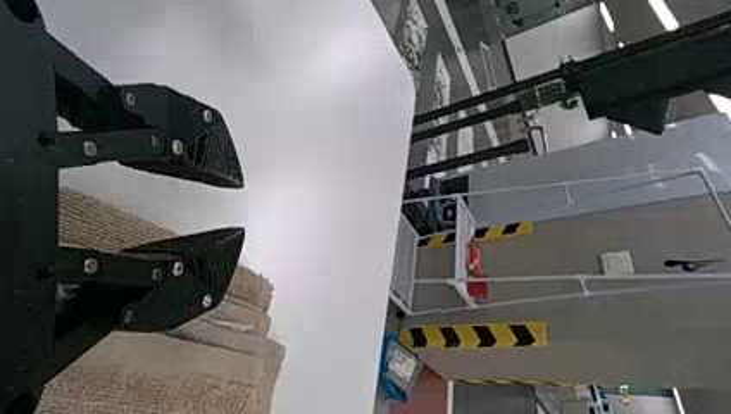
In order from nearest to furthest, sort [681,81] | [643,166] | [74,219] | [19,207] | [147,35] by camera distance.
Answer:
[19,207]
[74,219]
[147,35]
[681,81]
[643,166]

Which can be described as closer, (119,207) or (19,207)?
(19,207)

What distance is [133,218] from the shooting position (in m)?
0.209

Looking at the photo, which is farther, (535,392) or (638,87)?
(535,392)

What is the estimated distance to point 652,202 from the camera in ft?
6.294

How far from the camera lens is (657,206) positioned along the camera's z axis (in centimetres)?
188.4

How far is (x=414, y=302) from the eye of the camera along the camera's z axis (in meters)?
2.224

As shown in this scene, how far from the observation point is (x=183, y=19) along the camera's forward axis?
28.5 centimetres

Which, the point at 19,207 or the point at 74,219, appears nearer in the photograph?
the point at 19,207

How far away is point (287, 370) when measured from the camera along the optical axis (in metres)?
0.307

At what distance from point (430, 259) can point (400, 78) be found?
1.825 meters

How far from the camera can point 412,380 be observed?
196.0cm

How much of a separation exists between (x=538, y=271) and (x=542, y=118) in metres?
8.152

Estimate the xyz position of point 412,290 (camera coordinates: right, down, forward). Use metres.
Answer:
(0.253, 0.516, 2.268)

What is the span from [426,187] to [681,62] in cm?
152.1

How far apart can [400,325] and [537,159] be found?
1.374 metres

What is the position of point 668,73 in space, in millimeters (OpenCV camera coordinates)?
(1236, -550, 1544)

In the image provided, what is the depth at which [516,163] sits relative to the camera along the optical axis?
2504 millimetres

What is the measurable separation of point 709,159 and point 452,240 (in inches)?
54.32

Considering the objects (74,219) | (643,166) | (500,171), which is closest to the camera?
(74,219)

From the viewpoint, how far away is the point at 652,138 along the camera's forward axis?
6.943 ft

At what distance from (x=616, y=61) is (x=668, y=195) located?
31.59 inches

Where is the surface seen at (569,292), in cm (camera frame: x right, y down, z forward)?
(98.5, 43.1, 184.4)
